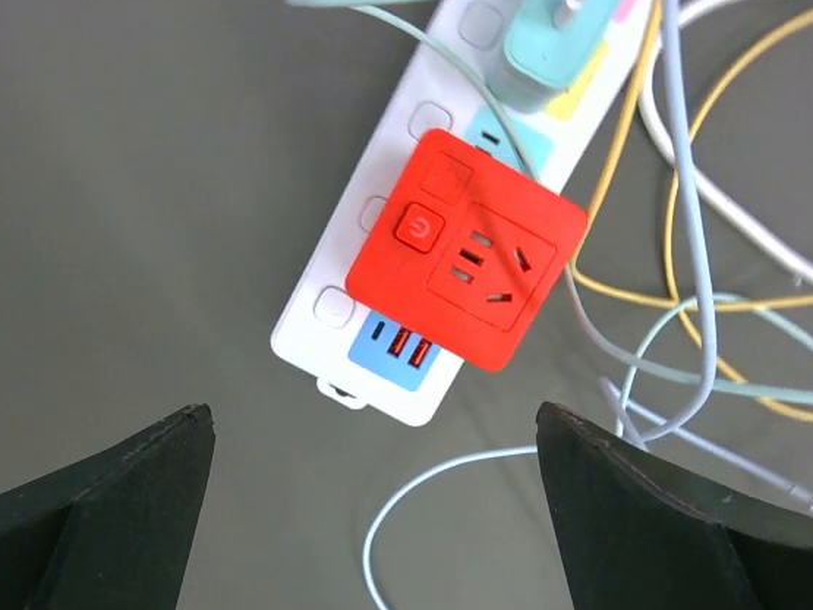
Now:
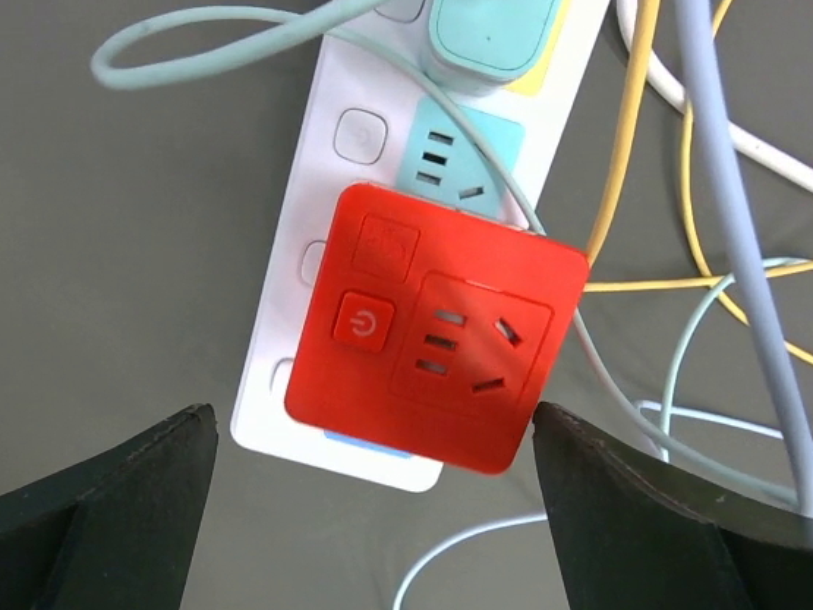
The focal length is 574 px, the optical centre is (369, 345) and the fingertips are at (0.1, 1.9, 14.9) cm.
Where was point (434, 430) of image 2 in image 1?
[454, 325]
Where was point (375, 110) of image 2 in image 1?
[445, 107]
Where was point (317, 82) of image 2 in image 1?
[406, 77]
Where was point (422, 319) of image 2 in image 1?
[461, 236]
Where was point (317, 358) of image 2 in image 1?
[379, 249]
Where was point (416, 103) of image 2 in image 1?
[477, 108]
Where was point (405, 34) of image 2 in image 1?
[478, 56]
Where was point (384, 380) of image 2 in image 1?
[425, 276]
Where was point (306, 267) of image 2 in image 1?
[366, 216]
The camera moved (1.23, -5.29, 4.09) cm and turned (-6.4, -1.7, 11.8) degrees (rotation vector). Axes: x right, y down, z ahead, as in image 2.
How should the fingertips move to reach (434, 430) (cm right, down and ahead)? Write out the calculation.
Same point in image 1: (454, 325)
Lens distortion: small
Without the rotation = (454, 325) rotated by (6.4, 1.7, -11.8) degrees = (460, 241)
Parallax in y = 241 − 430 = -189 px
Pixels from centre = 241 − 345 = -104 px
Depth = (focal length × move down − pixels from centre × move ahead) ÷ parallax = (574 × (-5.29) − (-104) × 4.09) ÷ (-189) = (-3036.46 − (-425.36)) ÷ (-189) = -2611.1 ÷ (-189) = 13.8 cm
Right of the camera = (x − centre x) × depth ÷ focal length = (434 − 369) × 13.8 ÷ 574 = 1.6 cm
Down from the camera = (y − centre y) × depth ÷ focal length = (430 − 345) × 13.8 ÷ 574 = 2.0 cm
Offset = (right, down, depth) − fingertips = (1.6, 2.0, 13.8) − (0.1, 1.9, 14.9) = (1.5, 0.1, -1.1) cm
Between the fingers? yes
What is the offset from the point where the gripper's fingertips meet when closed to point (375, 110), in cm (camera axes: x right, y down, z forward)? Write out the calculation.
Same point in image 1: (445, 107)
Lens distortion: small
Without the rotation = (445, 107) rotated by (6.4, 1.7, -11.8) degrees = (407, 14)
Parallax in y = 14 − 110 = -96 px
Pixels from centre = 14 − 345 = -331 px
Depth = (focal length × move down − pixels from centre × move ahead) ÷ parallax = (574 × (-5.29) − (-331) × 4.09) ÷ (-96) = (-3036.46 − (-1353.79)) ÷ (-96) = -1682.67 ÷ (-96) = 17.5 cm
Right of the camera = (x − centre x) × depth ÷ focal length = (375 − 369) × 17.5 ÷ 574 = 0.2 cm
Down from the camera = (y − centre y) × depth ÷ focal length = (110 − 345) × 17.5 ÷ 574 = -7.2 cm
Offset = (right, down, depth) − fingertips = (0.2, -7.2, 17.5) − (0.1, 1.9, 14.9) = (0.1, -9.1, 2.6) cm
Between the fingers? no
